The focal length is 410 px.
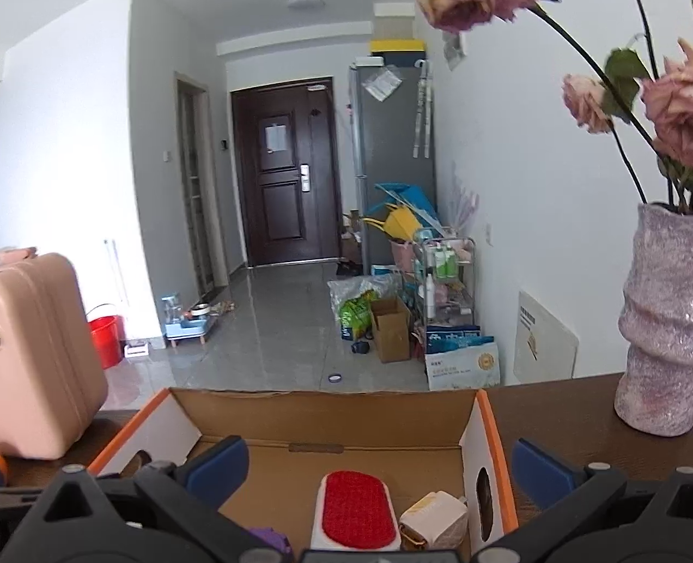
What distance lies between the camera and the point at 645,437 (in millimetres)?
322

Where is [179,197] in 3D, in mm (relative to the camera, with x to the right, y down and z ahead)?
(-1382, -734, 3129)

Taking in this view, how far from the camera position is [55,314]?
381 millimetres

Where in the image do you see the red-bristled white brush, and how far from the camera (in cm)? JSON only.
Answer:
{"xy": [356, 512], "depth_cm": 23.5}

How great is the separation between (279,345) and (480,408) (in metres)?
2.31

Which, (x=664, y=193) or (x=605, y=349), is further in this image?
(x=605, y=349)

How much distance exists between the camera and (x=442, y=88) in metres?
2.26

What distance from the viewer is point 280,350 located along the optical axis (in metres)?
2.50

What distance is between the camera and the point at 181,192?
10.390ft

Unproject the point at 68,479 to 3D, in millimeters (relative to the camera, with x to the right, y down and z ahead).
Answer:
(-63, 40, 66)

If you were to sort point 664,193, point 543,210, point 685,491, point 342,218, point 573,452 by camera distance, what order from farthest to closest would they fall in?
point 342,218, point 543,210, point 664,193, point 573,452, point 685,491

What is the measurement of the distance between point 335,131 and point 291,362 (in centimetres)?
298.6

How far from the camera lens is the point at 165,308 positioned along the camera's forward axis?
8.921 feet

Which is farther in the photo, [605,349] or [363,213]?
[363,213]

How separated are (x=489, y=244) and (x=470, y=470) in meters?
1.48

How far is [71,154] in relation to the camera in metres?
2.26

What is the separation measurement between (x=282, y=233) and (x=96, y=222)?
8.087ft

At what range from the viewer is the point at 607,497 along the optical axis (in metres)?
0.06
